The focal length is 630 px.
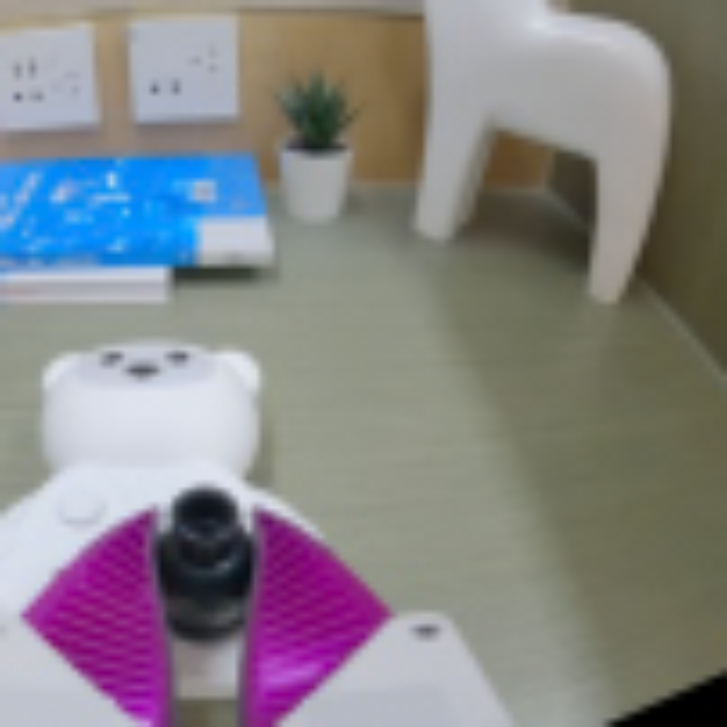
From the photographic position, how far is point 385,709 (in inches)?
3.36

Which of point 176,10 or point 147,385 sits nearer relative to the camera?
point 147,385

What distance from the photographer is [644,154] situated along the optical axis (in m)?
0.366

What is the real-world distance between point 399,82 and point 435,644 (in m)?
0.482

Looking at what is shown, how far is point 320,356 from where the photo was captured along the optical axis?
1.155 ft

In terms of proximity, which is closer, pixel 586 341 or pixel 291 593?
pixel 291 593

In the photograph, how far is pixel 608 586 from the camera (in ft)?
0.818

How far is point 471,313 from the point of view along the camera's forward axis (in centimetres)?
40.5

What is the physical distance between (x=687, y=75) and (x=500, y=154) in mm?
227

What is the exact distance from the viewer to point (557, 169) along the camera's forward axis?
57.0cm

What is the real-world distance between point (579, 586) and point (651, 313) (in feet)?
0.814

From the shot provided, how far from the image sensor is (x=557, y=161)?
570 mm

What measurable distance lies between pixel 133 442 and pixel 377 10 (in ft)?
1.323

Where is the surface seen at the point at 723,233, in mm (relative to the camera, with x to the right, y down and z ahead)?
(248, -72, 362)

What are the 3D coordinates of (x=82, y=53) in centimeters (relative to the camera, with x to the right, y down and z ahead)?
(-21.2, -24.3, 41.6)

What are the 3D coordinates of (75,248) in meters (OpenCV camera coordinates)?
(-0.179, -0.071, 0.361)

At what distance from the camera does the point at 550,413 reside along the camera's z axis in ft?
1.099

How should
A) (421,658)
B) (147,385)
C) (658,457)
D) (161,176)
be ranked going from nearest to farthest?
(421,658) < (147,385) < (658,457) < (161,176)

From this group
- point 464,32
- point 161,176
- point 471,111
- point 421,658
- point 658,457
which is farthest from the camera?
point 161,176

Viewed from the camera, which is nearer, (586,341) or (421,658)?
(421,658)

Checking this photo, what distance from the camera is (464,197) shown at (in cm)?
46.4

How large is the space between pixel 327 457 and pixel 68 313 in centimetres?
18.8

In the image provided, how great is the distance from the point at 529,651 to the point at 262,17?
1.510ft
